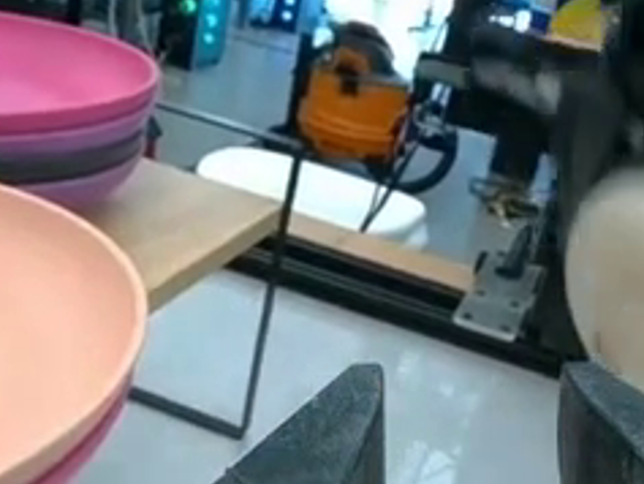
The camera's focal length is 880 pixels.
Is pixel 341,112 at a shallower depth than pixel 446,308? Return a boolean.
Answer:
false
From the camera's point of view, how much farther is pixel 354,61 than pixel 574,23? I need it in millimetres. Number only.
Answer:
2363
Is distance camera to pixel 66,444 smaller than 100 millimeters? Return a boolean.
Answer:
false
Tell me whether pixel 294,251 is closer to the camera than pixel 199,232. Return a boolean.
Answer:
false
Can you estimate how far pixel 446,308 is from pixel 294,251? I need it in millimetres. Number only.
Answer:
144
